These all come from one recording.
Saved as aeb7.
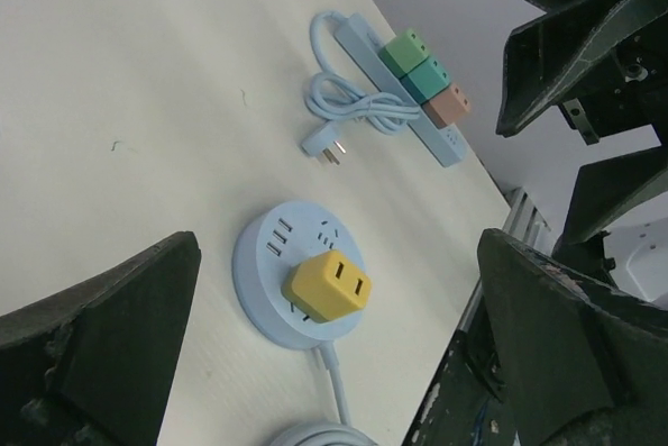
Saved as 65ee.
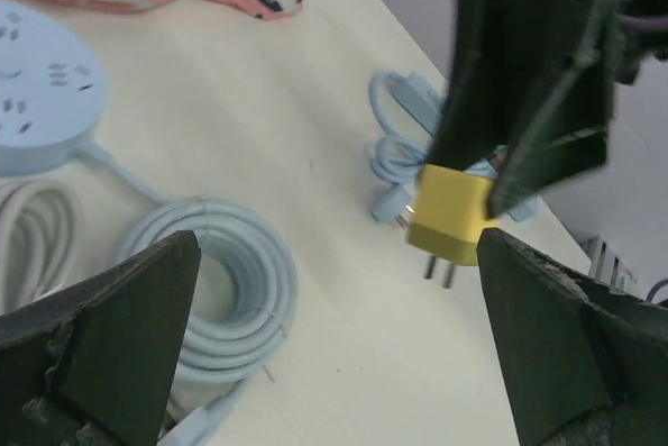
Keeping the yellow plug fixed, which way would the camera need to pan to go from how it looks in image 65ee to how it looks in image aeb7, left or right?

right

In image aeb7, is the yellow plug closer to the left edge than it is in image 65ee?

yes

